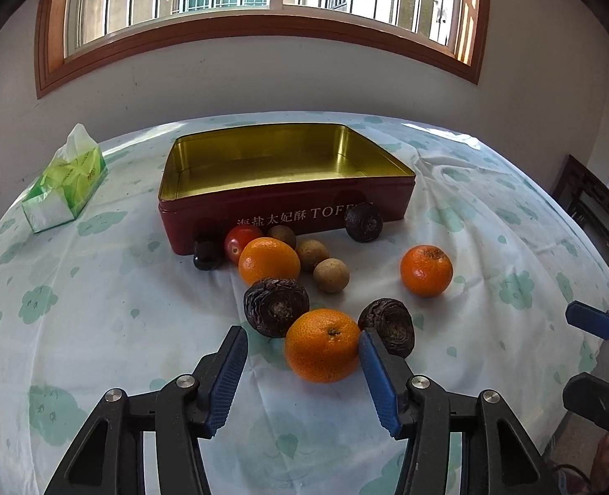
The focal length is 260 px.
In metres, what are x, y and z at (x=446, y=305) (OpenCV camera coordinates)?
(0.110, 0.043, 0.172)

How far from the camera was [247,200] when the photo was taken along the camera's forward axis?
0.183m

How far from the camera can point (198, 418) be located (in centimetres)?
5.8

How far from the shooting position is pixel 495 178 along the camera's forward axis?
0.436 metres

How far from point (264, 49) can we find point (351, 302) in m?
0.695

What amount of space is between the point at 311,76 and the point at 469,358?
749 mm

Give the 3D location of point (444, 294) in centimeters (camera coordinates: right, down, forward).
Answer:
(11.3, 3.6, 18.0)

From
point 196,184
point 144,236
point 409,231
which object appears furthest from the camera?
point 196,184

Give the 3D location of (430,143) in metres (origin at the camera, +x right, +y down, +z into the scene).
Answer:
(0.302, -0.255, 0.527)

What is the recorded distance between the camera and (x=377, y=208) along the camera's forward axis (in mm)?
233

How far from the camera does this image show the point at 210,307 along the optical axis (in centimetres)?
15.9

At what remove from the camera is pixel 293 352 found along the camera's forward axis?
4.67 inches

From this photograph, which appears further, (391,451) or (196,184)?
(196,184)

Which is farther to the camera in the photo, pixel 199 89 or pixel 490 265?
pixel 199 89

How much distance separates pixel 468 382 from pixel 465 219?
214mm

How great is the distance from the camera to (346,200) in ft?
0.705

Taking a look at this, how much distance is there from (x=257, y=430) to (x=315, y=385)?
41 mm

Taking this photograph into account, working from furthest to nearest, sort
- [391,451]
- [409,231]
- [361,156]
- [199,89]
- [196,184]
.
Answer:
[199,89], [361,156], [196,184], [409,231], [391,451]

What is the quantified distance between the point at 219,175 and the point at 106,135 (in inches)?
23.34

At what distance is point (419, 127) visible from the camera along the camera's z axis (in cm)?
64.0

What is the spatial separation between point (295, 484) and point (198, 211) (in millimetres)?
183

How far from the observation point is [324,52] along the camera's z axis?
0.571m

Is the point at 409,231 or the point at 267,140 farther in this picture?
the point at 267,140
